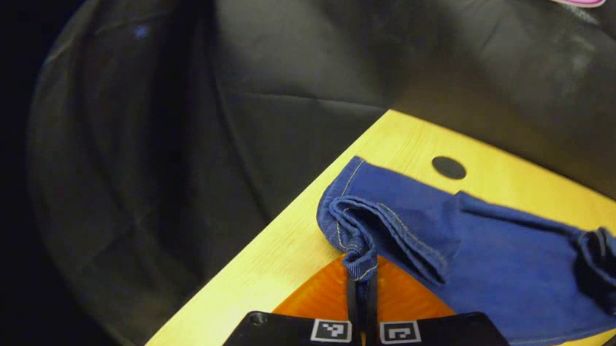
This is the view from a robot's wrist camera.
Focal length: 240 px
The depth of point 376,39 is 0.310 m.
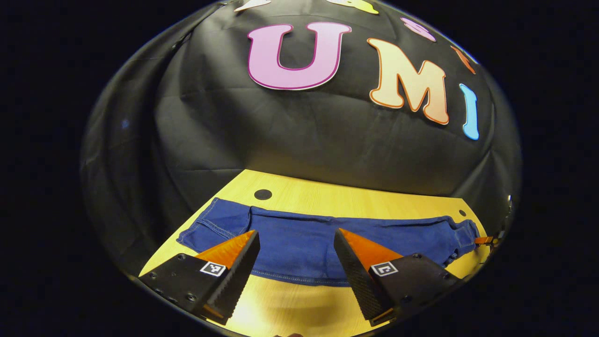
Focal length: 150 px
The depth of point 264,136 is 0.436 m.
